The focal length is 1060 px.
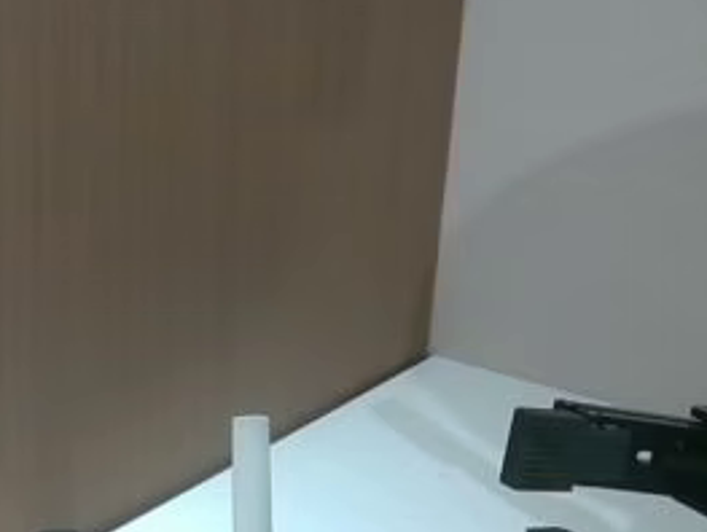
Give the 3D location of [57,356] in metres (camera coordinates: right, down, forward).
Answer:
(-0.149, 0.045, 0.520)

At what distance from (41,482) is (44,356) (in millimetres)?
69

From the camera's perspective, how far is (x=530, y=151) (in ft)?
2.709

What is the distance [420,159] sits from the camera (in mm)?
818

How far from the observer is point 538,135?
81.9 cm

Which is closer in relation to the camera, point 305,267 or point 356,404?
point 305,267

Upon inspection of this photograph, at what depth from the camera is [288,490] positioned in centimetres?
64.6

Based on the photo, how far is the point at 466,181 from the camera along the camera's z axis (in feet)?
2.815

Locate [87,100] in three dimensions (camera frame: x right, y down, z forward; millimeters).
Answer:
(-128, -79, 504)

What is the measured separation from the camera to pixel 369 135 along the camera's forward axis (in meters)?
0.744

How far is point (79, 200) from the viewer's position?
51.2 cm

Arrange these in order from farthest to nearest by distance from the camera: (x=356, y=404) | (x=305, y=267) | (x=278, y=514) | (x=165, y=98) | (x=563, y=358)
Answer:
(x=563, y=358)
(x=356, y=404)
(x=305, y=267)
(x=278, y=514)
(x=165, y=98)

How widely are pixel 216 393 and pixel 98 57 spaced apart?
0.232 m

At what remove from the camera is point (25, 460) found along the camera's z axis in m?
0.515

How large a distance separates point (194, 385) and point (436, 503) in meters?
0.166

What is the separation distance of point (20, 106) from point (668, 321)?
51.8 centimetres

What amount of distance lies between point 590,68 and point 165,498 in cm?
42.9

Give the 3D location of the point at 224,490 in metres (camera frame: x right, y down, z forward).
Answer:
(-0.079, 0.137, 0.633)

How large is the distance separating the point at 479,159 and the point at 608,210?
4.26 inches

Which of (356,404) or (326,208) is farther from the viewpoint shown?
(356,404)

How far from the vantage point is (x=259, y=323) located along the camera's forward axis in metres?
0.673

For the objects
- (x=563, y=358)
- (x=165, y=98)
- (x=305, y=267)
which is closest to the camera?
(x=165, y=98)
